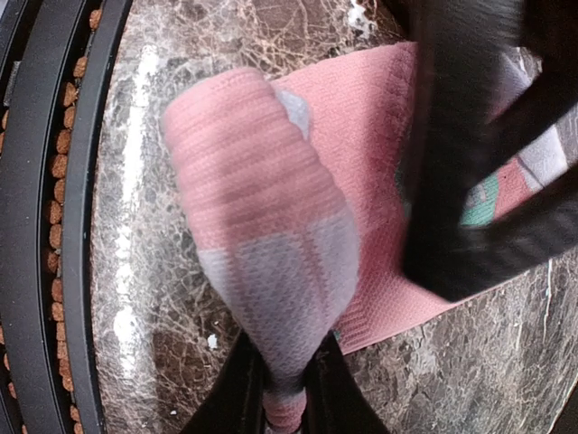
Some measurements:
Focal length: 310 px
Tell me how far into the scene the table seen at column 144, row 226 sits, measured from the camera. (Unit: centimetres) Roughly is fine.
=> 9 centimetres.
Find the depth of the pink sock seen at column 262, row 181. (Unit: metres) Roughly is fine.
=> 0.05 metres.
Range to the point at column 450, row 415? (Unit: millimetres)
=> 122 millimetres.
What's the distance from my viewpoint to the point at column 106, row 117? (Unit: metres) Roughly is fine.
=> 0.09 metres.
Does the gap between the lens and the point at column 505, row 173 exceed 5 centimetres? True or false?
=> True.
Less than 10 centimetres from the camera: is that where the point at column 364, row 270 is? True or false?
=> True.
